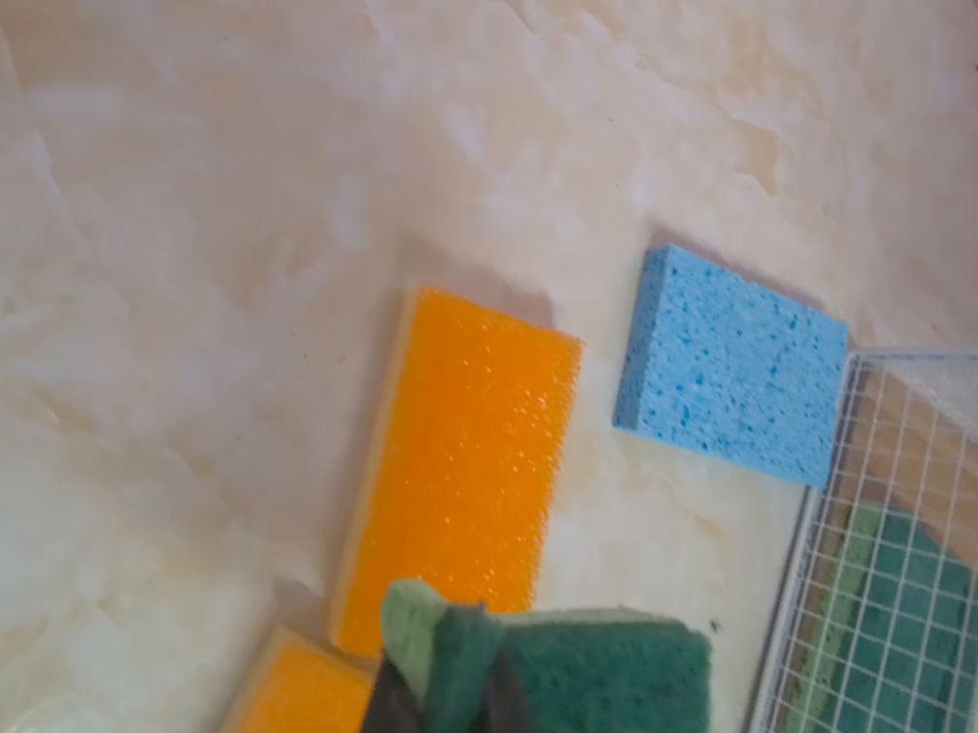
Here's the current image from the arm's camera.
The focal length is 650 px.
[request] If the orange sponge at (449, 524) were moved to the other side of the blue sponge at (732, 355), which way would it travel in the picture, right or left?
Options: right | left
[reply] right
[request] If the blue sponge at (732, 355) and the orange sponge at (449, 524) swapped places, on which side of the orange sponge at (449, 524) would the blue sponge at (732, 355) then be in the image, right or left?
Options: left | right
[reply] left
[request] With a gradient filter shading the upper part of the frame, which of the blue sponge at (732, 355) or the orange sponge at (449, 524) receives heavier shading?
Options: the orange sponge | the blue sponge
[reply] the blue sponge
